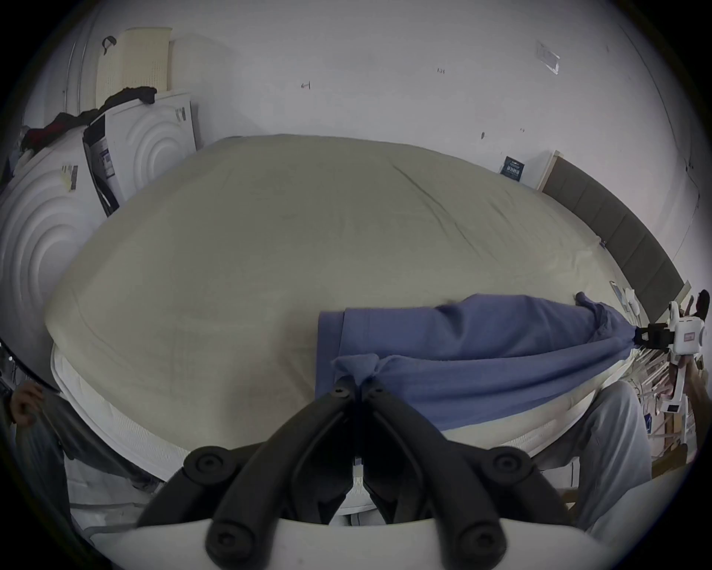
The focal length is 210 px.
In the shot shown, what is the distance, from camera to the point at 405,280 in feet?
0.788

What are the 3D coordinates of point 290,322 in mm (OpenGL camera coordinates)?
(-61, -34, -188)

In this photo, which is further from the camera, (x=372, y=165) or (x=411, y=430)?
(x=372, y=165)

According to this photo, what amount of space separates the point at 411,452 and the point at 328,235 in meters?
0.263

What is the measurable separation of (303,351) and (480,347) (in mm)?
158

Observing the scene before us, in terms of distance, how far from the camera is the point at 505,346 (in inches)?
6.59

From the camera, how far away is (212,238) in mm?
254

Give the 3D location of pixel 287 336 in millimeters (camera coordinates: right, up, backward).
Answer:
(-61, -45, -178)

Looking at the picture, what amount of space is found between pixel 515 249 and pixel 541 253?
0.362 ft

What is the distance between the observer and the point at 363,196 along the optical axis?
36.8cm

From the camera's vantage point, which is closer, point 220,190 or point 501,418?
point 501,418

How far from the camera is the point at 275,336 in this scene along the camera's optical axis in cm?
17.6

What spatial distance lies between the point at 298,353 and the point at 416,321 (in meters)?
0.102

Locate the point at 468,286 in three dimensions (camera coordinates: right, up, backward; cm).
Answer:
(14.4, -0.1, -24.6)

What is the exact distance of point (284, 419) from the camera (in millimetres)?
131

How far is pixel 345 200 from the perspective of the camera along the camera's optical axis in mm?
350

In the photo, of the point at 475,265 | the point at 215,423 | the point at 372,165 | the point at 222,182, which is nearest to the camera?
the point at 215,423

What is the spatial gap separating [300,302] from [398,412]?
0.505ft

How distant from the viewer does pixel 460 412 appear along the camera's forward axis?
0.132 meters

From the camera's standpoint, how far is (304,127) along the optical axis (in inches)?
33.65

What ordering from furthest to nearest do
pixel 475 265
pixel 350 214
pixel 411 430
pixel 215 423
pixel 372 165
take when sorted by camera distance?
pixel 372 165
pixel 350 214
pixel 475 265
pixel 215 423
pixel 411 430

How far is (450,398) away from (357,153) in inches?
26.99
